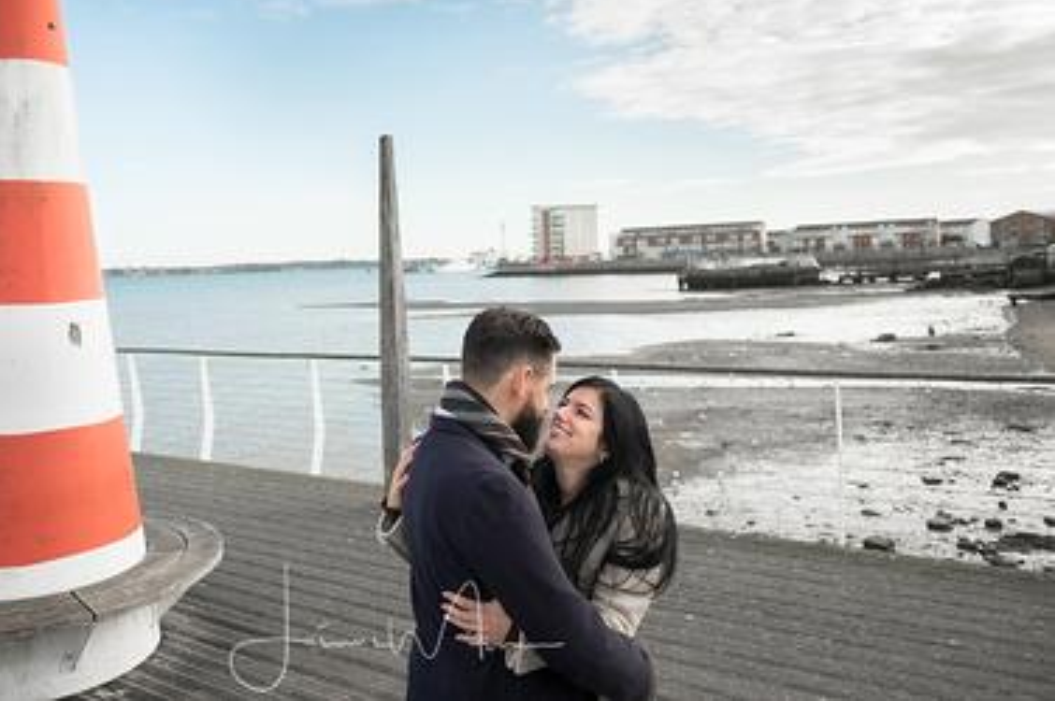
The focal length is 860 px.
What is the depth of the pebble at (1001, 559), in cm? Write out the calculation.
Edges: (983, 558), (1024, 561)
Physical size ≈ 28.8 cm
Apparent size = sqrt((1024 - 983)^2 + (561 - 558)^2) = 41 px
Depth = focal length * physical size / apparent size = 860 * 28.8 / 41 = 604.1 cm
